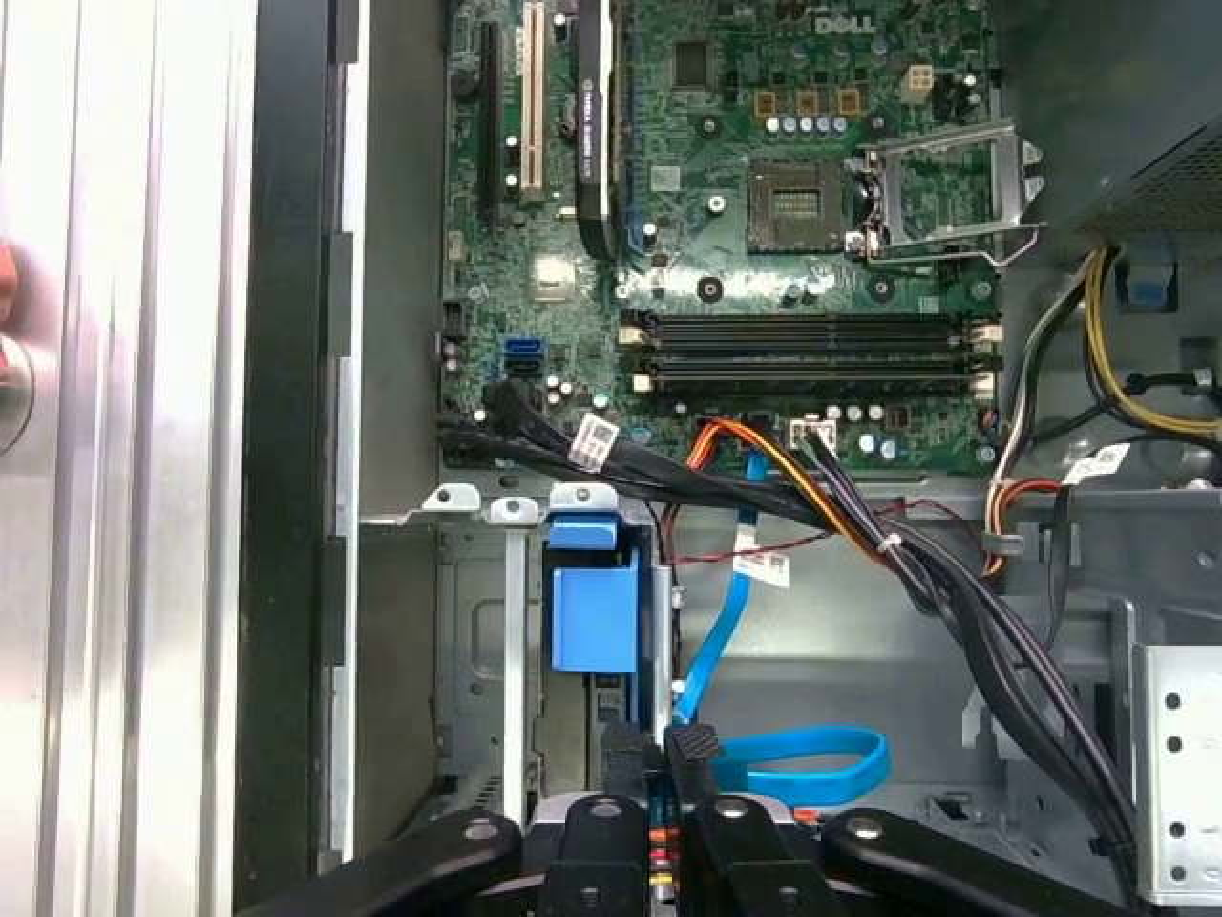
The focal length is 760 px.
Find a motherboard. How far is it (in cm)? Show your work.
Location: (764, 230)
Edges: (447, 236), (959, 236)
Size in pixels = 959 - 447 = 512 px
True size ~ 22.0 cm
Depth = focal length * true size / size in pixels = 760 * 22.0 / 512 = 32.7 cm
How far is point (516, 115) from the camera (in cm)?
34.1
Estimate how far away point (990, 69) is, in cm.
33.4
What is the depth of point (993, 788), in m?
0.33
